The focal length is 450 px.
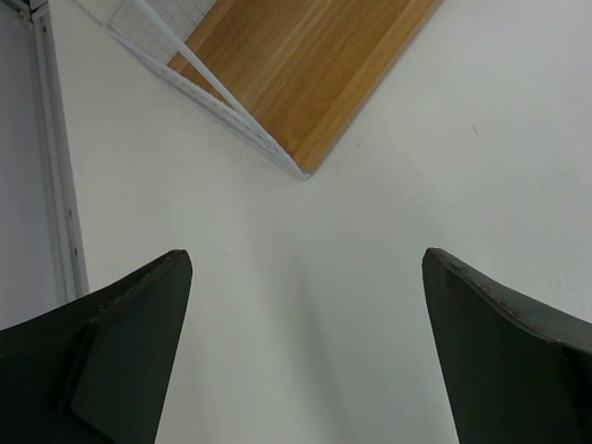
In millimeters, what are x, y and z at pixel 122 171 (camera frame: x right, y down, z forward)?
(-165, -48, 422)

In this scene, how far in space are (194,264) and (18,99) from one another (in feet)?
1.087

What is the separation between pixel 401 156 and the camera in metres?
0.334

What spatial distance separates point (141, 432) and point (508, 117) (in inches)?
12.08

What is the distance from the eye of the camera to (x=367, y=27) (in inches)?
13.98

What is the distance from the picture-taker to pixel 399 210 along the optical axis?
325mm

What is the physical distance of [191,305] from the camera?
36.3 centimetres

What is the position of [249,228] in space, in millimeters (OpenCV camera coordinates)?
(-37, 5, 362)

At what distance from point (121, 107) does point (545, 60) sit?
14.98 inches

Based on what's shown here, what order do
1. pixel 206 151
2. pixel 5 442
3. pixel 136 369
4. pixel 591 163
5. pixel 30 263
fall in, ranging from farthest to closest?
pixel 30 263 > pixel 206 151 > pixel 591 163 > pixel 136 369 > pixel 5 442

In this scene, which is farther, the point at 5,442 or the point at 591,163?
the point at 591,163

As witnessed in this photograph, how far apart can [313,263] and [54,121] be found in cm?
35.5

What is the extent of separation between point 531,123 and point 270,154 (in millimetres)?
198

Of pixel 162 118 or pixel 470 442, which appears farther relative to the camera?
pixel 162 118

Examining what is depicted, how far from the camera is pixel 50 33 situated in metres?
0.532

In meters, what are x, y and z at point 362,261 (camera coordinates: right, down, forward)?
(0.048, 0.028, 0.325)

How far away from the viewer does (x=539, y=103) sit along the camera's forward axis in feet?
1.015

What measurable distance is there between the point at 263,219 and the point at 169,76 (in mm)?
163

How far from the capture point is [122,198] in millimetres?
414

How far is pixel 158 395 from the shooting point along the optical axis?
122 millimetres

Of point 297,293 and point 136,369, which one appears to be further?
point 297,293

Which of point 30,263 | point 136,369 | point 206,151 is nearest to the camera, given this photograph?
point 136,369

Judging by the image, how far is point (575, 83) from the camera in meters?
0.304
